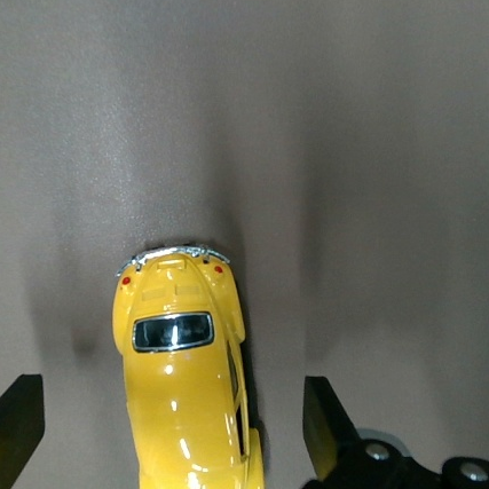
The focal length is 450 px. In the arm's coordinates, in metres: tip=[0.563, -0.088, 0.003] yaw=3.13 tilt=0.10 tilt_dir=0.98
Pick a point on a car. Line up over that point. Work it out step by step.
Car: at (182, 379)
Spot straight below the gripper: (174, 386)
Offset right in the image ≈ 0.006 m
Offset up in the image ≈ 0.017 m
Image right, in the arm's axes = (cos(yaw), sin(yaw)) = (cos(3.13), sin(3.13)) = (-1.000, 0.012)
Image up, in the arm's axes = (-sin(yaw), cos(yaw)) = (-0.012, -1.000)
Move = offset right × image right + offset up × image up = 0.006 × (-1.000, 0.012) + 0.017 × (-0.012, -1.000) = (-0.006, -0.017) m
New position = tip + move = (0.563, -0.088) + (-0.006, -0.017) = (0.557, -0.105) m
Distance to move = √((-0.006)² + (-0.017)²) = 0.018 m
Already lined up (within 0.02 m)? 0.018 < 0.02, so yes
